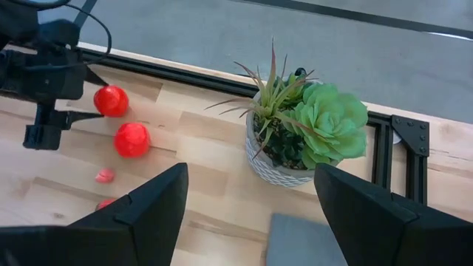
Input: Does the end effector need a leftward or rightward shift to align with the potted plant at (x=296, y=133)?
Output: That's right.
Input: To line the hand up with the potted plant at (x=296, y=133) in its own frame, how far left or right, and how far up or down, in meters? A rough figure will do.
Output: Go 0.05 m to the right and 0.04 m down.
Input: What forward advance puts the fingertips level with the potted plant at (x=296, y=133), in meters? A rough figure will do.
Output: About 0.14 m, forward only.
